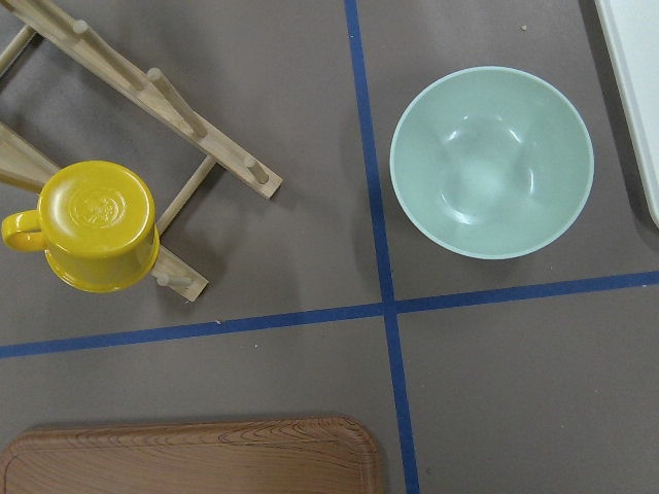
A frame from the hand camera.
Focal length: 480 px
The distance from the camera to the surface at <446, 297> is 370 mm.
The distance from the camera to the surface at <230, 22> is 416 mm.
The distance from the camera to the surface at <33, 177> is 368 mm.
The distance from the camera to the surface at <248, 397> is 375 mm.
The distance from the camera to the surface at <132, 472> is 362 mm.
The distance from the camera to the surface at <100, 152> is 411 mm.
